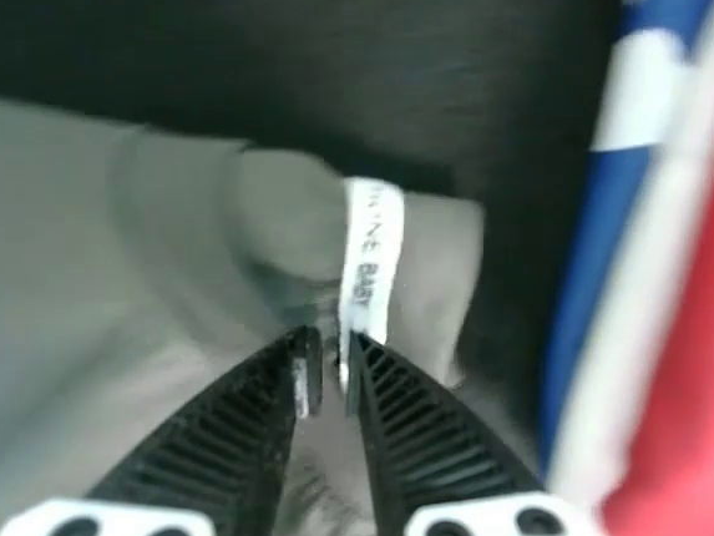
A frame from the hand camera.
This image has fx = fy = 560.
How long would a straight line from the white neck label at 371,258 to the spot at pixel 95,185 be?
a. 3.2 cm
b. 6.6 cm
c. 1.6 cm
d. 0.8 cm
b
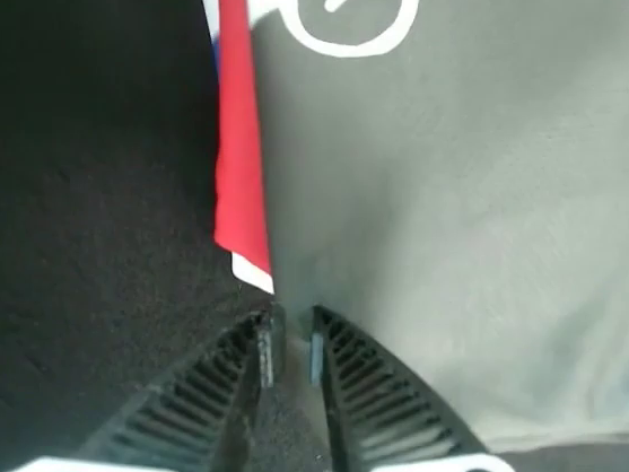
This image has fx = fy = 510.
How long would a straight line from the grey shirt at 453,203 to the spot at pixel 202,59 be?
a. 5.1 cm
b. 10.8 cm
b
